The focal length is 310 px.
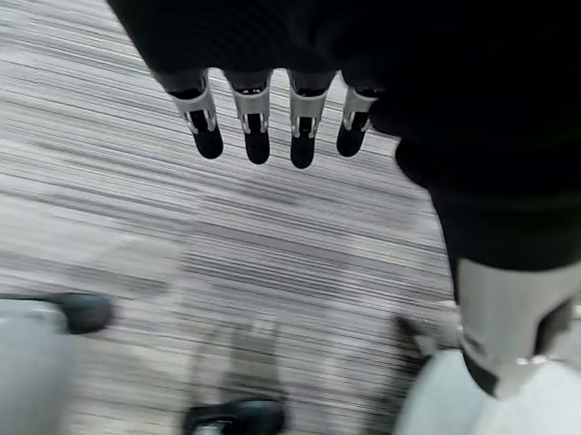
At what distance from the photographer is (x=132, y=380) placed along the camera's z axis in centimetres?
52.0

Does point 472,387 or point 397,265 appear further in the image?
point 397,265

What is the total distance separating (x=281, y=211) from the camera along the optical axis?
0.622m

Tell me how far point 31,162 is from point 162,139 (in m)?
0.221

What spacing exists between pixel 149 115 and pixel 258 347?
0.490 metres

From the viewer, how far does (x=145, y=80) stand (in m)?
0.645

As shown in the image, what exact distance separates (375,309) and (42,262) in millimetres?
593

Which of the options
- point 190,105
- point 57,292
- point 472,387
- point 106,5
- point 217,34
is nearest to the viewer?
point 217,34

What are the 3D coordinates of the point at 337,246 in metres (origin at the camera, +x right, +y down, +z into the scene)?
(0.095, 0.059, 0.620)

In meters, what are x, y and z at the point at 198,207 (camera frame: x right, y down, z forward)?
(-0.175, -0.019, 0.600)

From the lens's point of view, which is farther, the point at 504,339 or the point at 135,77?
the point at 135,77

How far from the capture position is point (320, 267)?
60.5 cm

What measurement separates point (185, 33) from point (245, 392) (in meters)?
0.583

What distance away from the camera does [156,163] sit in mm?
608

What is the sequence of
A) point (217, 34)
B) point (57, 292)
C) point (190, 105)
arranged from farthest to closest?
point (57, 292) → point (190, 105) → point (217, 34)

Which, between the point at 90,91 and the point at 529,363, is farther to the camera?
the point at 90,91

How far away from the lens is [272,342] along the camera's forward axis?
56.2cm

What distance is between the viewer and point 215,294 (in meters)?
0.568

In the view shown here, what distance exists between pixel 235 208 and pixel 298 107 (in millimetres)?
468

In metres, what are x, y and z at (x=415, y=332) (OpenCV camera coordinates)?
(0.246, 0.227, 0.601)

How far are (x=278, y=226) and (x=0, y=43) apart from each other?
635 mm

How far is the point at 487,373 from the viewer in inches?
3.63

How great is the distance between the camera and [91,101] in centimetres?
61.6
